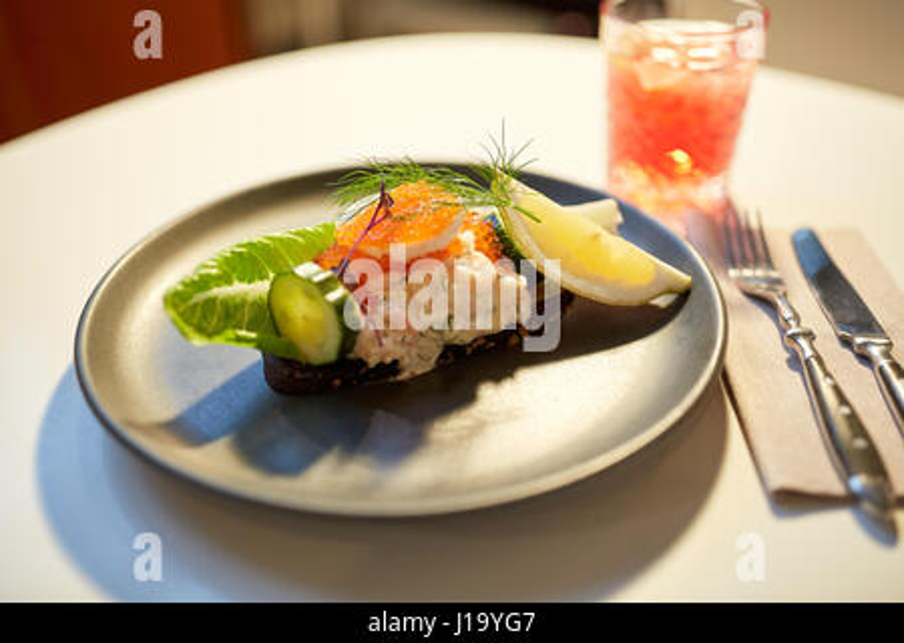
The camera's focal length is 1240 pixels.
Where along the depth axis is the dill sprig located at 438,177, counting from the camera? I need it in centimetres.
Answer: 57.1
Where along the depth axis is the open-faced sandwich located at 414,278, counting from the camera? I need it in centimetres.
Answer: 49.8
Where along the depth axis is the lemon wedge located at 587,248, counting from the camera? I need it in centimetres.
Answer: 52.6
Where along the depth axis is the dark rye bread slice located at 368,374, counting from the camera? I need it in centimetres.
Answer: 48.9
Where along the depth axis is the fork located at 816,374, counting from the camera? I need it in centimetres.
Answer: 47.2
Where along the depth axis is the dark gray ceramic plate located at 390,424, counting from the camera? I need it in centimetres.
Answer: 46.2
